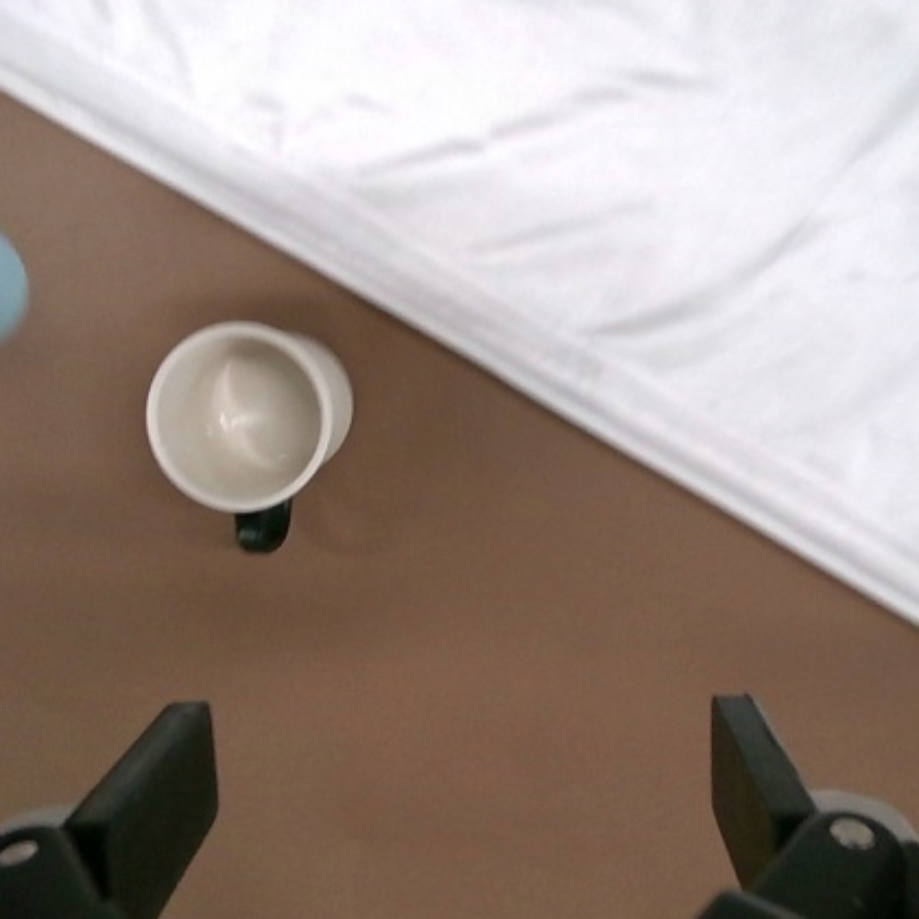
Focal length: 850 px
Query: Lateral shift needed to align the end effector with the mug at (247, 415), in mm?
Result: 151 mm to the left
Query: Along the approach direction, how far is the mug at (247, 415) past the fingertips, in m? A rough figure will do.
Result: 0.35 m
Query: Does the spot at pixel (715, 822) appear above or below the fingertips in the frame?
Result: below
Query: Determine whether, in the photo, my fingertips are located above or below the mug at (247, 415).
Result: below
